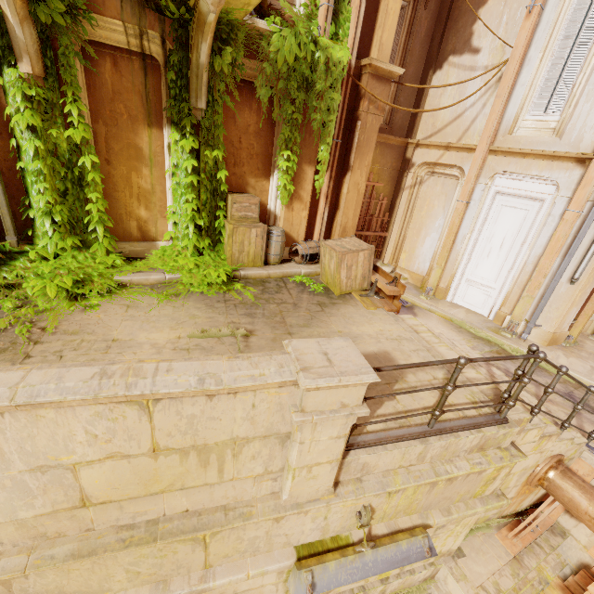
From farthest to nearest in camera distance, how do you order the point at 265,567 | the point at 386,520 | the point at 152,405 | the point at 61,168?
the point at 61,168, the point at 386,520, the point at 265,567, the point at 152,405

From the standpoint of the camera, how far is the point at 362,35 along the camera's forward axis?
6.49 metres

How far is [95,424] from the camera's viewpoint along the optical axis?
1.94 metres

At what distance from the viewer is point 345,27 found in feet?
20.0

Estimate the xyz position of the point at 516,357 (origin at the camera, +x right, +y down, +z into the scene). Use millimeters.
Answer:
(2312, 640, 3129)

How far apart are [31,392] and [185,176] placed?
16.6 ft

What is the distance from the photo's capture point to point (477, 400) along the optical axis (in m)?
3.99

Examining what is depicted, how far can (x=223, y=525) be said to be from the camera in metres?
2.60

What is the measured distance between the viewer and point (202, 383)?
1993 millimetres

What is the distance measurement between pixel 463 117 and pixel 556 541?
10073 millimetres

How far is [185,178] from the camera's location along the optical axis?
5.81 m

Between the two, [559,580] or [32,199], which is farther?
[559,580]

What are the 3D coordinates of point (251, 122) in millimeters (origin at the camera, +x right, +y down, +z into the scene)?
(-969, -3691, 6266)

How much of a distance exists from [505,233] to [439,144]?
3255 mm

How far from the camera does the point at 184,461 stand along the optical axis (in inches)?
91.4

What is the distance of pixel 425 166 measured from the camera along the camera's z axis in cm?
962

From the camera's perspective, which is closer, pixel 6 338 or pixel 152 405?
pixel 152 405

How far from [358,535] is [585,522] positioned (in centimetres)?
367

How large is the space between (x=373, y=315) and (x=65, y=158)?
606cm

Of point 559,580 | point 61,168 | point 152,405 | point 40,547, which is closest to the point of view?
point 152,405

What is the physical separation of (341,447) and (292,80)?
6.45 metres

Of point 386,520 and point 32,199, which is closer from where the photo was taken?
point 386,520

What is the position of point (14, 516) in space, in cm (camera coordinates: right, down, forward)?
(-201, 156, 211)
